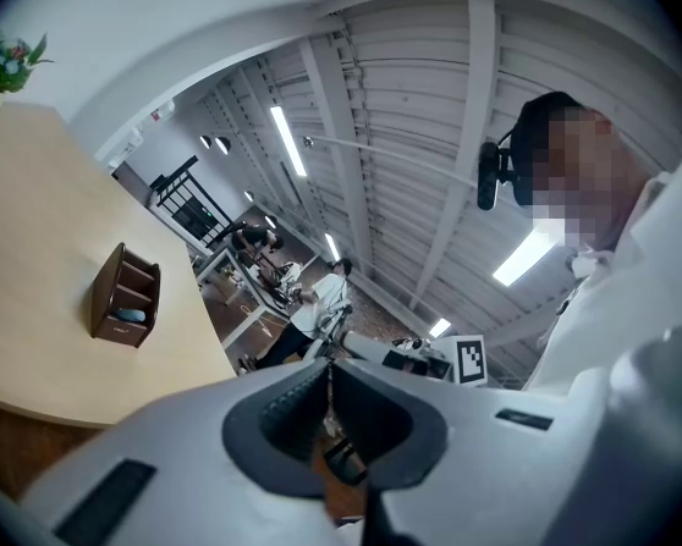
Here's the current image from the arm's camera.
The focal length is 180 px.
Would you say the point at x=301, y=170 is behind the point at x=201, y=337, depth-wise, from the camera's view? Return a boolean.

true

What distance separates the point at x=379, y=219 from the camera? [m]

Depth: 3.24 m.

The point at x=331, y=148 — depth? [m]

Roughly 2.09 m from the viewpoint.

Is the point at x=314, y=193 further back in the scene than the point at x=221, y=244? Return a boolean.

true

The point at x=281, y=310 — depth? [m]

1.87 m or so.

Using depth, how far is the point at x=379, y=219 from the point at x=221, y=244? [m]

approx 2.58 m

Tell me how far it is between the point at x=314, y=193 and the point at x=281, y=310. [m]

Roughly 3.33 m.

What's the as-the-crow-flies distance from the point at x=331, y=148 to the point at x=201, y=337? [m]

About 2.45 m apart.

